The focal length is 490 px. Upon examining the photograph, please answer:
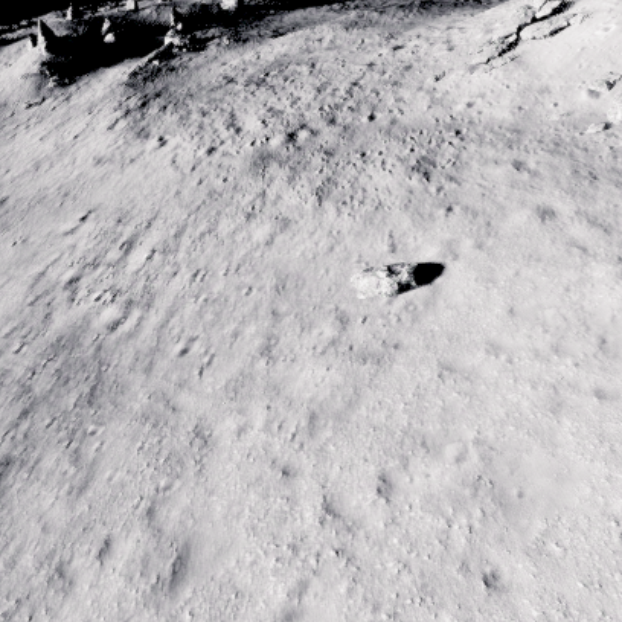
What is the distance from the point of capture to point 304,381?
11984mm

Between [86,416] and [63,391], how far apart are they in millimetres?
1780

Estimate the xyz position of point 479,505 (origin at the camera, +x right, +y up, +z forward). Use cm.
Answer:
(273, -323, 820)

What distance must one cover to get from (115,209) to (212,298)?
1095 cm

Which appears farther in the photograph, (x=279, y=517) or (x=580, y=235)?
(x=580, y=235)

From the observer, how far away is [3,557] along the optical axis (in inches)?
386

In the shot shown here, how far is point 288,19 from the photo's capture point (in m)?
75.5

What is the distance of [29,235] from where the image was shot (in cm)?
2351

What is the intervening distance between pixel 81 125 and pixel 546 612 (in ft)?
134

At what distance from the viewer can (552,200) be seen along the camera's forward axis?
49.3 feet

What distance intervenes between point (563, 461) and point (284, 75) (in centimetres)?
3213

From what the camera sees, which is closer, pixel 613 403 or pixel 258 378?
pixel 613 403

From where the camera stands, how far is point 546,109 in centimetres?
1919

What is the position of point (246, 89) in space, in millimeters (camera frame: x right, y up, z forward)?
(-4557, 14702, 33916)

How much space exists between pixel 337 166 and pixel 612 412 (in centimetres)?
1478

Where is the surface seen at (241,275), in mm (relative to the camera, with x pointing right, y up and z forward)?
(-2464, 1191, 16842)

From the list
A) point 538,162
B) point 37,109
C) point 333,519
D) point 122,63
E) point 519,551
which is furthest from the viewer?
point 122,63

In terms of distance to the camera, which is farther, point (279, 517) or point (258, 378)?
point (258, 378)

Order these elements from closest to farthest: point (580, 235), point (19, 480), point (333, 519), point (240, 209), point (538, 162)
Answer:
point (333, 519) → point (19, 480) → point (580, 235) → point (538, 162) → point (240, 209)

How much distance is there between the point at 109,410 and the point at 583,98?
61.5 ft

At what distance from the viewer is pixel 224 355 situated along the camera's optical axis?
1365 cm

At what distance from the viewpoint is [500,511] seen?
8018 mm

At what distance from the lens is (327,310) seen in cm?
1421
